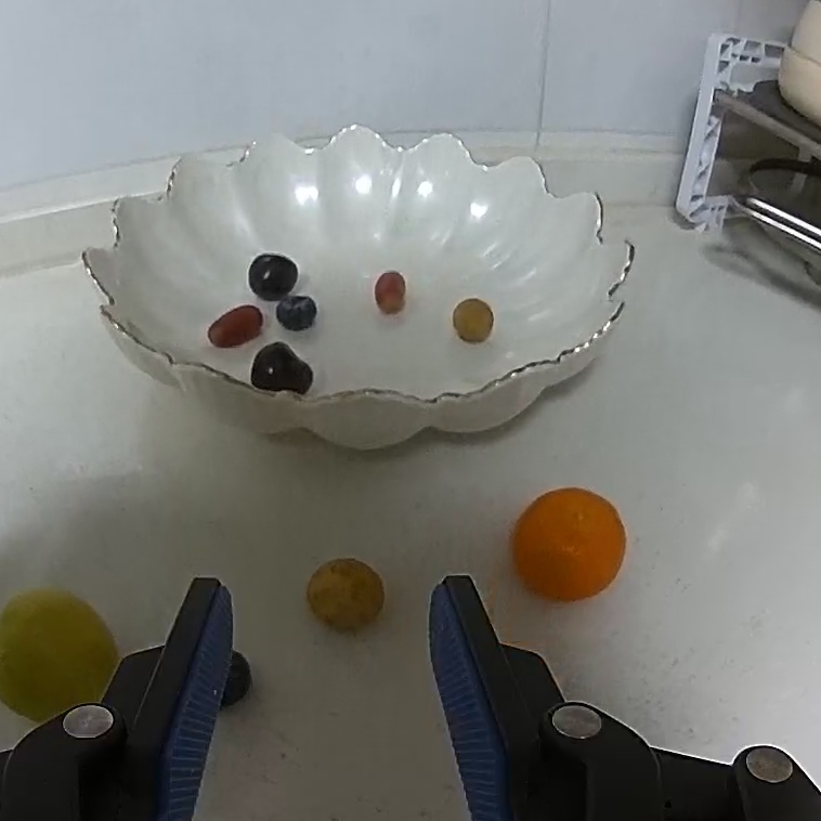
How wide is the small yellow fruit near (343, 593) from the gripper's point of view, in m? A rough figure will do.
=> 0.03 metres
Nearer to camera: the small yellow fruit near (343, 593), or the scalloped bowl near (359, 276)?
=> the small yellow fruit
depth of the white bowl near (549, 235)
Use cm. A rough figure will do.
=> 37 centimetres
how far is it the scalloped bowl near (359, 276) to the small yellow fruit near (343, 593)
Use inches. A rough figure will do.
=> 9 inches
